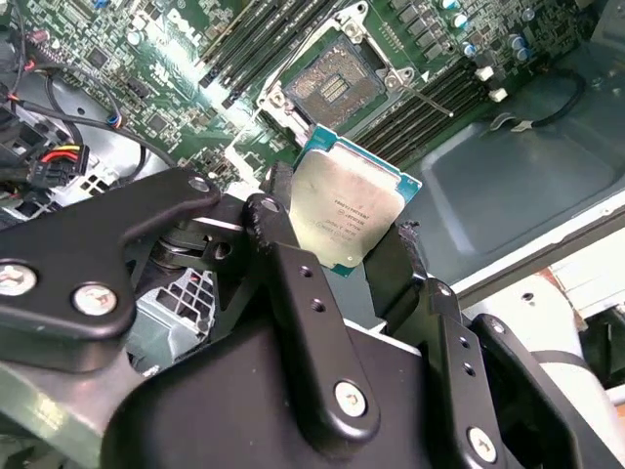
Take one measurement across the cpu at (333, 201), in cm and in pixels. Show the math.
Real span ≈ 4.2 cm
Edge pixels: (292, 177), (386, 231)
Span in the image = sqrt((386 - 292)^2 + (231 - 177)^2) = 108 px
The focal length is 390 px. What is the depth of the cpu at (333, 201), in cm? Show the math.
Depth = focal length * real span / span in the image = 390 * 4.2 / 108 = 15.2 cm
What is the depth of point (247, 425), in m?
0.057
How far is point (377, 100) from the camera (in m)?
0.291
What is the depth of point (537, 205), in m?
0.210
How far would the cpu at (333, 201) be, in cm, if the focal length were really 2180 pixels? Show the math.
Depth = focal length * real span / span in the image = 2180 * 4.2 / 108 = 84.8 cm
